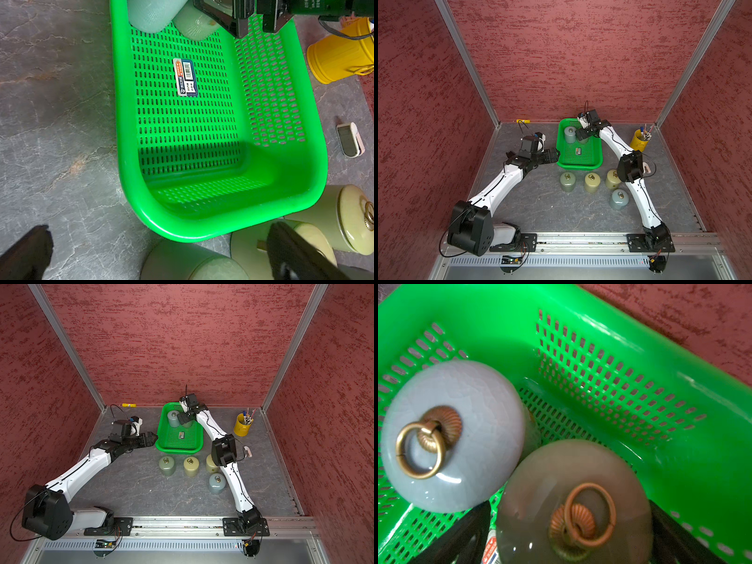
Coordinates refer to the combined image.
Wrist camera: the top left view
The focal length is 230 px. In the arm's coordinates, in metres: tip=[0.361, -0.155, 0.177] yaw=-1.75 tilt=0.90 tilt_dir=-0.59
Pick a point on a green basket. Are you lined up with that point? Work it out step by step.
Green basket: at (118, 81)
Spot straight below the gripper: (87, 208)
Gap right in the image ≈ -0.004 m
Gap up in the image ≈ 0.093 m
Image right, in the arm's axes = (cos(yaw), sin(yaw)) = (cos(-1.75), sin(-1.75)) = (-0.178, -0.984)
Image up, in the arm's axes = (-sin(yaw), cos(yaw)) = (0.984, -0.178)
Move = gap right × image right + gap up × image up = -0.004 × (-0.178, -0.984) + 0.093 × (0.984, -0.178) = (0.092, -0.013) m
Target = tip + move = (0.361, -0.155) + (0.092, -0.013) = (0.453, -0.168) m
Distance to move = √(0.092² + (-0.013)²) = 0.093 m
Lined up (within 0.02 m)? 0.093 ≥ 0.02, so no
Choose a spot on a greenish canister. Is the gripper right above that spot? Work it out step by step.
Greenish canister: at (194, 23)
Spot straight below the gripper: (87, 208)
Gap right in the image ≈ 0.119 m
Gap up in the image ≈ 0.230 m
Image right, in the arm's axes = (cos(yaw), sin(yaw)) = (cos(-1.75), sin(-1.75)) = (-0.178, -0.984)
Image up, in the arm's axes = (-sin(yaw), cos(yaw)) = (0.984, -0.178)
Move = gap right × image right + gap up × image up = 0.119 × (-0.178, -0.984) + 0.230 × (0.984, -0.178) = (0.205, -0.158) m
Target = tip + move = (0.361, -0.155) + (0.205, -0.158) = (0.566, -0.313) m
Distance to move = √(0.205² + (-0.158)²) = 0.259 m
Lined up (within 0.02 m)? 0.259 ≥ 0.02, so no
